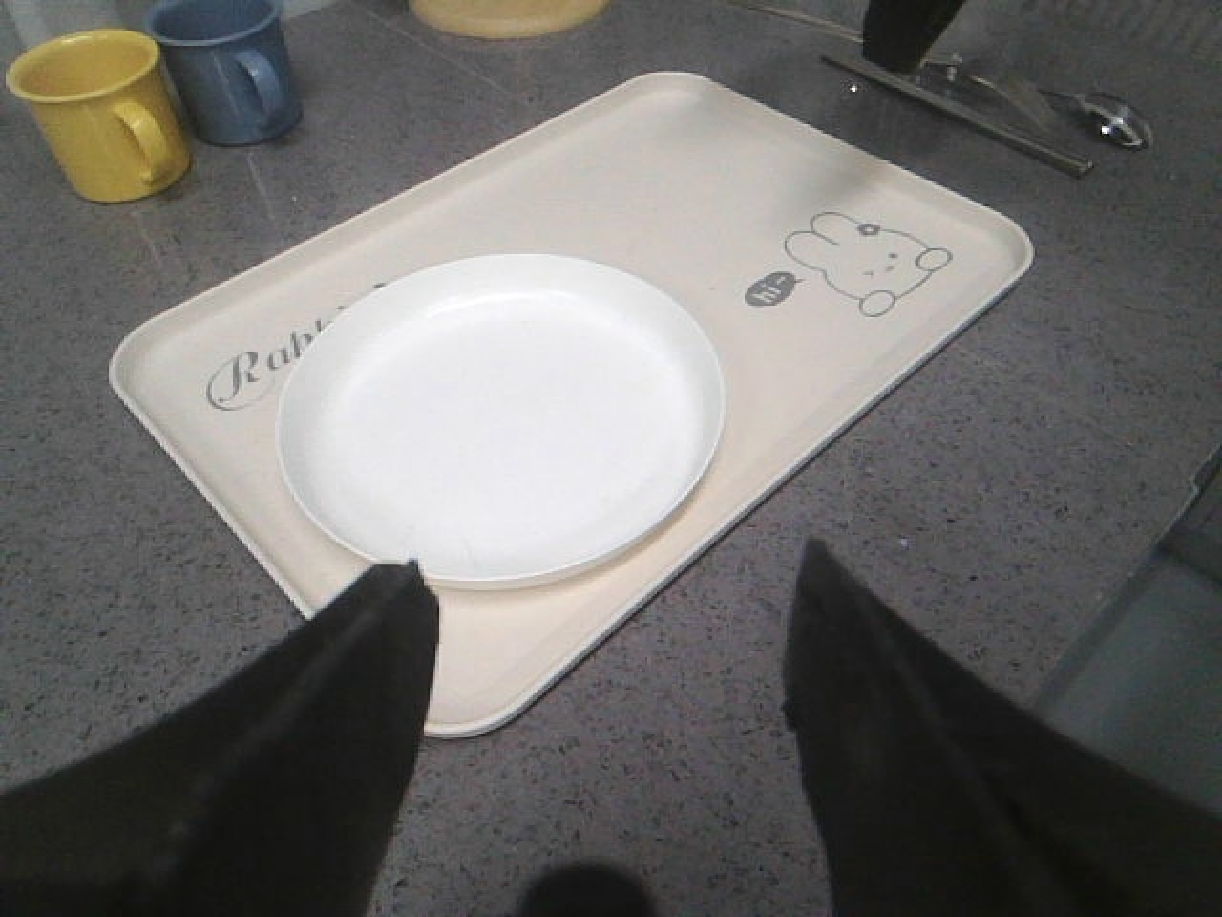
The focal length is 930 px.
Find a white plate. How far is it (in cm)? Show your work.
Position in the image: (493, 425)
Edge pixels: (277, 421), (720, 421)
Size in pixels = 720 - 277 = 443 px
Actual size: about 18.1 cm
Distance from the camera = focal length * actual size / size in pixels = 930 * 18.1 / 443 = 38.0 cm
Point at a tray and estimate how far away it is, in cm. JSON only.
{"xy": [825, 266], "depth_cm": 47.0}
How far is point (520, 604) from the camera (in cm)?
34.3
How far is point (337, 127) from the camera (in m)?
0.58
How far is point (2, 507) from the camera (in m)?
0.38
